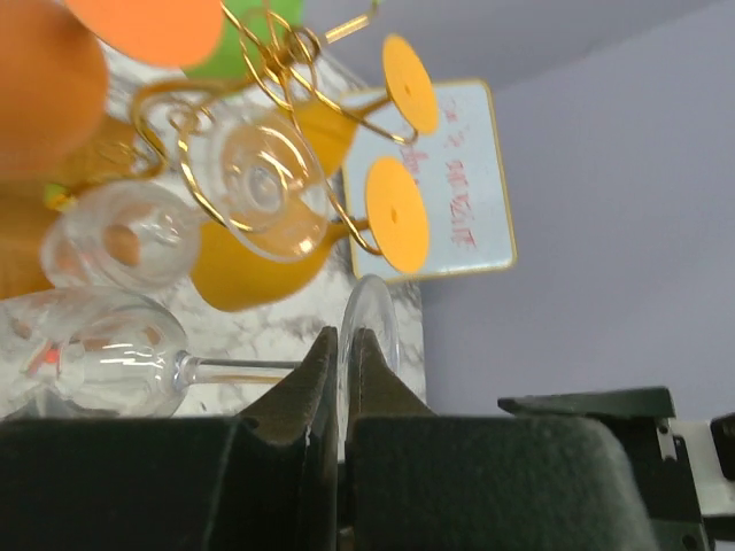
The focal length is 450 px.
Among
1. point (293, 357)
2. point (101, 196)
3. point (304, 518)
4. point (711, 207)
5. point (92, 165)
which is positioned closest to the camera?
point (304, 518)

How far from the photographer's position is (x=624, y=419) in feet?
1.036

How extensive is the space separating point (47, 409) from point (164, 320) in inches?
1.90

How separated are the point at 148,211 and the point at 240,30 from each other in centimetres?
10.7

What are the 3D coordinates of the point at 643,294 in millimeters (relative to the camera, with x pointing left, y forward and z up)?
(-463, 759, -23)

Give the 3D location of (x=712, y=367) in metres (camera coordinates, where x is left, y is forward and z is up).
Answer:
(-0.527, 0.687, -0.134)

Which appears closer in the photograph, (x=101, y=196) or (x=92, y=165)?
(x=101, y=196)

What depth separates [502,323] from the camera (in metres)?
0.907

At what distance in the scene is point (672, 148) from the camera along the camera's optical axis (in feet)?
2.502

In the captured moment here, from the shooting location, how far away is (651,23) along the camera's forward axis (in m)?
0.797

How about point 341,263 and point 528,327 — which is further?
point 528,327

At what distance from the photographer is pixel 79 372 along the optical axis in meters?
0.152

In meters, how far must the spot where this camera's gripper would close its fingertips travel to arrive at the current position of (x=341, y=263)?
0.634

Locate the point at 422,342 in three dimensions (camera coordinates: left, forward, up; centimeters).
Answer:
(-10.7, 95.7, -13.1)

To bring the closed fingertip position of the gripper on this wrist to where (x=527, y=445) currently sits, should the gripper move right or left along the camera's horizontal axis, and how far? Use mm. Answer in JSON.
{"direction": "right", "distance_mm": 18}

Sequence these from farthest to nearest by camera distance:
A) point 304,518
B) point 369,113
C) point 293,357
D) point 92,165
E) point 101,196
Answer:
point 293,357 > point 92,165 > point 369,113 > point 101,196 > point 304,518

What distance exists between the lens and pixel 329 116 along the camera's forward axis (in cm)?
35.8

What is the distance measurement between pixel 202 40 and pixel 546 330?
80.2cm

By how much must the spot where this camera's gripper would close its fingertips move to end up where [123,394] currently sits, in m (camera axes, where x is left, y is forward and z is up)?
(0.082, 0.010, -0.021)

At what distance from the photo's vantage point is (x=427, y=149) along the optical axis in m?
0.793

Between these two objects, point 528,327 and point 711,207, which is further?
point 528,327

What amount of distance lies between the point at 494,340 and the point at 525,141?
1.366 ft

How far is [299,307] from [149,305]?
1.654 feet

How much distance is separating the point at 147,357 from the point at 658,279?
31.98 inches

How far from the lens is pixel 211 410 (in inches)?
21.15

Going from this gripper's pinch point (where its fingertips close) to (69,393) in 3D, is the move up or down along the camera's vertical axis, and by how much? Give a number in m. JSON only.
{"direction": "down", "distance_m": 0.019}

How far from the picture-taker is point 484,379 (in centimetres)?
91.3
